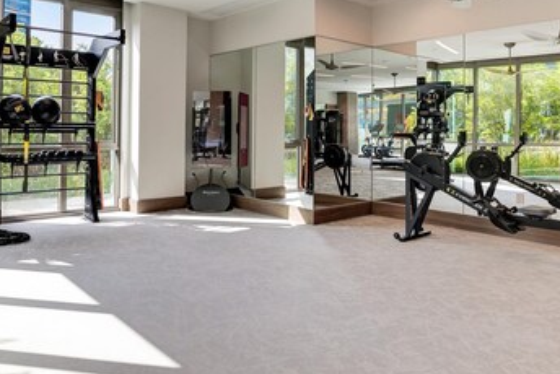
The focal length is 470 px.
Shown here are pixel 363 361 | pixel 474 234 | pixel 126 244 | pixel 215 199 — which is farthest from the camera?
pixel 215 199

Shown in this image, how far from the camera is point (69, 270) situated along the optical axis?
4.37 m

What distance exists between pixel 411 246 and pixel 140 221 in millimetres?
3620

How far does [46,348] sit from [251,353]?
4.15 feet

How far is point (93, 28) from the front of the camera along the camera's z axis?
22.9ft

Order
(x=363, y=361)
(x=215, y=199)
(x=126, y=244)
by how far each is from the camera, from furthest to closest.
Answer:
(x=215, y=199)
(x=126, y=244)
(x=363, y=361)

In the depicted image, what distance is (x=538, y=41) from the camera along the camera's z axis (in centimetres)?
629

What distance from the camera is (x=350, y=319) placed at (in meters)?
3.59

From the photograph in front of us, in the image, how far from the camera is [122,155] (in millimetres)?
7503

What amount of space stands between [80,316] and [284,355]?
4.95 feet

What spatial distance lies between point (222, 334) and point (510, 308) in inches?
88.2

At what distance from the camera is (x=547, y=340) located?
11.2ft

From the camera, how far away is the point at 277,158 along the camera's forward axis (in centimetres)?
758

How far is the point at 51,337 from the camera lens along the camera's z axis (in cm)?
303

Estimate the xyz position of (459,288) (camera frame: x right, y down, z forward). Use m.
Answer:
(1.49, 0.83, 4.36)

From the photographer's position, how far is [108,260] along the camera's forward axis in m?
4.72

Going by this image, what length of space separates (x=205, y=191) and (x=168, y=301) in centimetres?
413

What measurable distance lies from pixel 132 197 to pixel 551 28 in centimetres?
627

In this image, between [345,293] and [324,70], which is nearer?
[345,293]

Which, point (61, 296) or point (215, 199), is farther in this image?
point (215, 199)

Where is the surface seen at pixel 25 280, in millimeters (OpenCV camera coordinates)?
(-2286, 832, 4064)

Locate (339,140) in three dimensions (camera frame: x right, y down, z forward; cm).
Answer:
(88, -75, 739)

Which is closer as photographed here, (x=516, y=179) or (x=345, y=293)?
(x=345, y=293)
